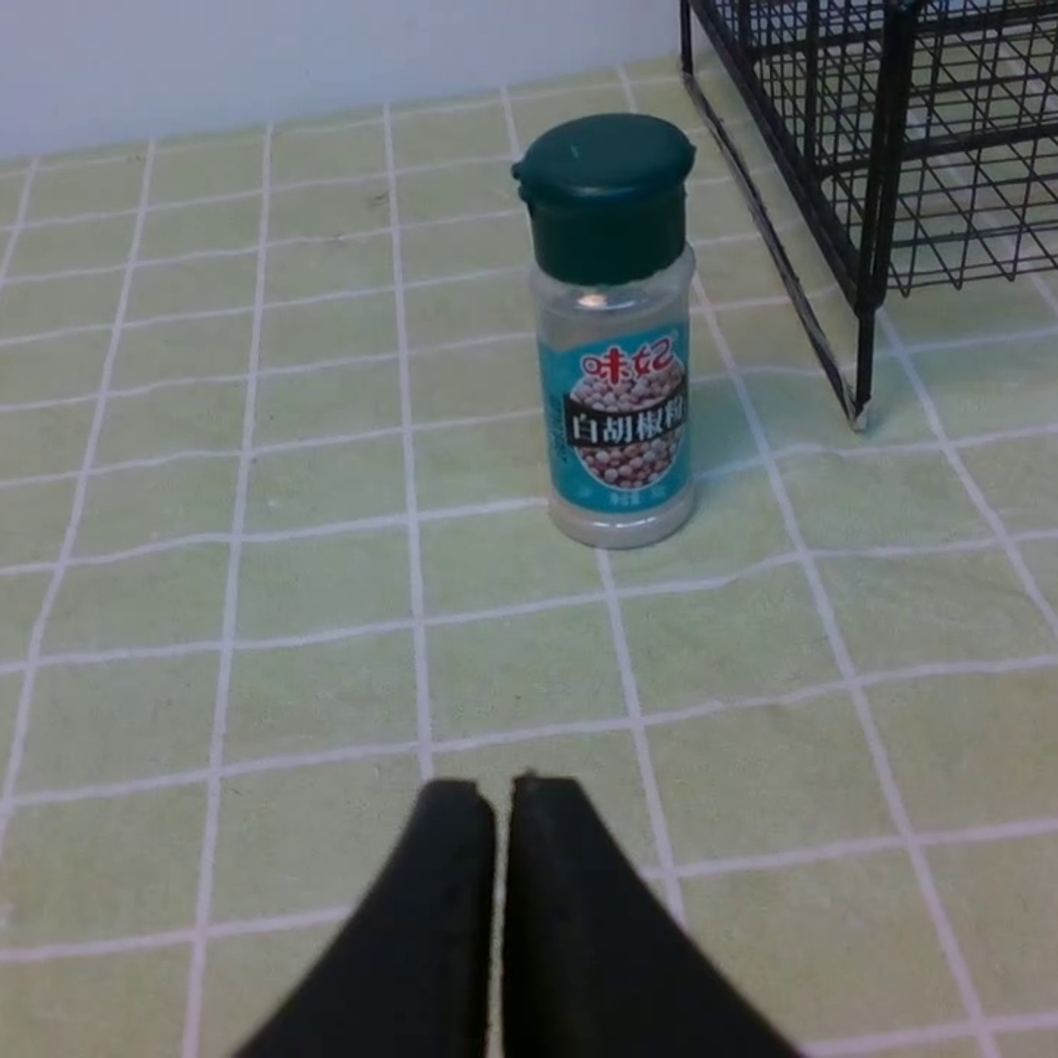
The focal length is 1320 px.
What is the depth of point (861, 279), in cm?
33.3
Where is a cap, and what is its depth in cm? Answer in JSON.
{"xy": [604, 166], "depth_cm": 28.0}
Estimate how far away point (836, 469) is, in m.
0.350
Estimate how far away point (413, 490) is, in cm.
36.7
